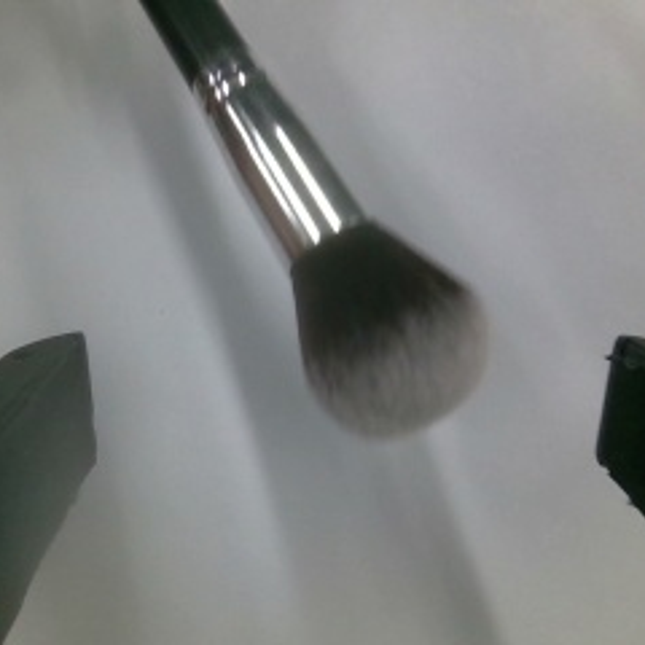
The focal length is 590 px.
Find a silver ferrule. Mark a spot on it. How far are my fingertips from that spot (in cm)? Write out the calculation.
Where the fingertips would meet: at (338, 365), depth ≈ 11.2 cm
Silver ferrule: at (302, 197), depth ≈ 19.5 cm
Ahead = object depth - fingertip depth = 19.5 - 11.2 = 8.3 cm
Right of the fingertips ≈ -0.5 cm
Down from the fingertips ≈ -5.0 cm
Total distance = √(ahead² + right² + down²) = √(8.3² + (-0.5)² + (-5.0)²) = 9.7 cm
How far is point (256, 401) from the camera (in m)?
0.175
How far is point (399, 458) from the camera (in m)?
0.168
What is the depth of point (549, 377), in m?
0.174
